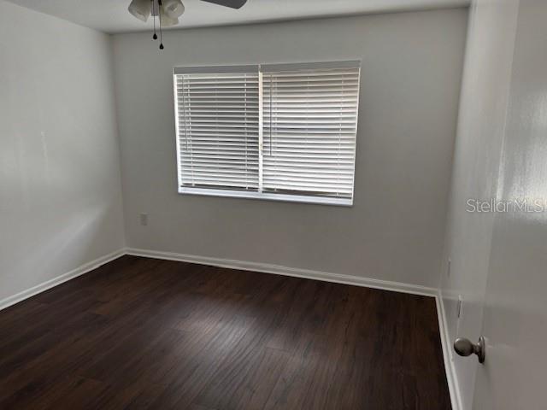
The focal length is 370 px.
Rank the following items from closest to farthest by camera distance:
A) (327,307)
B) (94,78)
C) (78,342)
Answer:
(78,342), (327,307), (94,78)

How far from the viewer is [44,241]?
321 cm

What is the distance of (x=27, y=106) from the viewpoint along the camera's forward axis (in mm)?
2945

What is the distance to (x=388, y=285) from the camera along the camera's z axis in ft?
10.9

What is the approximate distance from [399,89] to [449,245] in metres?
1.30

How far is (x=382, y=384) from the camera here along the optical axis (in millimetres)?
2084

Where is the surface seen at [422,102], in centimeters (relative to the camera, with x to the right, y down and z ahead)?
(119, -82, 295)

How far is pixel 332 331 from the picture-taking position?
262cm

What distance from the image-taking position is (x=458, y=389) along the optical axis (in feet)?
6.18

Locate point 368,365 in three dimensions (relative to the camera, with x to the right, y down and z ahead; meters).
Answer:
(0.58, 0.98, 2.26)

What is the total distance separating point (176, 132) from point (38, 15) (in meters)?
1.42

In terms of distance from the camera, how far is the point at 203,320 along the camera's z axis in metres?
2.77

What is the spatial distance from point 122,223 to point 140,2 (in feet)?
8.38

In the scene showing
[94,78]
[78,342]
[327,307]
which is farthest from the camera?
[94,78]

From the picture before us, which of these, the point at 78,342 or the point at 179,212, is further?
the point at 179,212

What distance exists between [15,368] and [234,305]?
147cm

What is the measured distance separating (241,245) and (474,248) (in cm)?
236

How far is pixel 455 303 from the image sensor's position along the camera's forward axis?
86.2 inches

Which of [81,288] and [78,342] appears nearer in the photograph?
[78,342]

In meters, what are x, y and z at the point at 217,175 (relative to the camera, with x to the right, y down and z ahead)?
(-0.56, -0.30, 3.71)

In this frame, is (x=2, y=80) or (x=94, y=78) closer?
(x=2, y=80)

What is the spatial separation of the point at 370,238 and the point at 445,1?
6.26 feet

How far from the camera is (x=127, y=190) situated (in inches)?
158
